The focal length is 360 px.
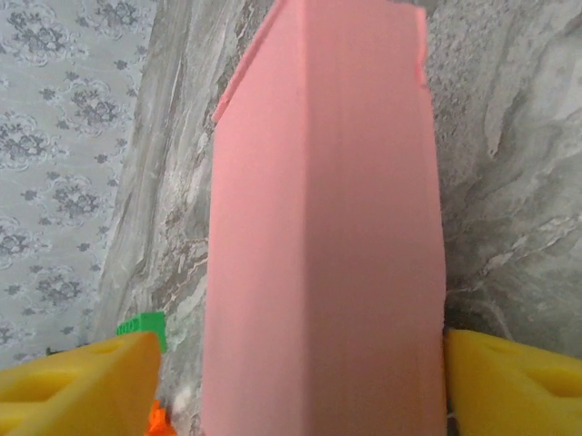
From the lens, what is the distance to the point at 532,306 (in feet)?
0.34

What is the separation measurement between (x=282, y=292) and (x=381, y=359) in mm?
27

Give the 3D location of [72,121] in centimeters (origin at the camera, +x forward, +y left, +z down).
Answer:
(40.8, 25.8, -11.3)

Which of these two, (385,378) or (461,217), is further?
(461,217)

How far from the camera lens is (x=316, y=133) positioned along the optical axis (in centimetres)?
8.1

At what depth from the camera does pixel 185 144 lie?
0.29 m

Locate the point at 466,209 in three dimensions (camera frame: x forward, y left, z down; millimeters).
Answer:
(121, -58, -3)

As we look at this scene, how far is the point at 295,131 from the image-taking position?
0.08 metres

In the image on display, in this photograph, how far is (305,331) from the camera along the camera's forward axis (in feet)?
0.26

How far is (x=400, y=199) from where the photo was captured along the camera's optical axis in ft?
0.28

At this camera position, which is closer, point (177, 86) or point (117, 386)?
point (117, 386)

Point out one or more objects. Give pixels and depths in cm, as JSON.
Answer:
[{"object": "paper box", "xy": [327, 227], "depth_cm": 7.9}]

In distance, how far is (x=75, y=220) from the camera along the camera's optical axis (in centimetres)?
43.8

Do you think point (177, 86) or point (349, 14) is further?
point (177, 86)

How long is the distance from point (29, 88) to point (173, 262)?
0.884 feet

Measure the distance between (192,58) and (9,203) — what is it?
0.892 feet

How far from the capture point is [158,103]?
353mm

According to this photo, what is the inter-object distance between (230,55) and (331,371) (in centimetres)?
24.0
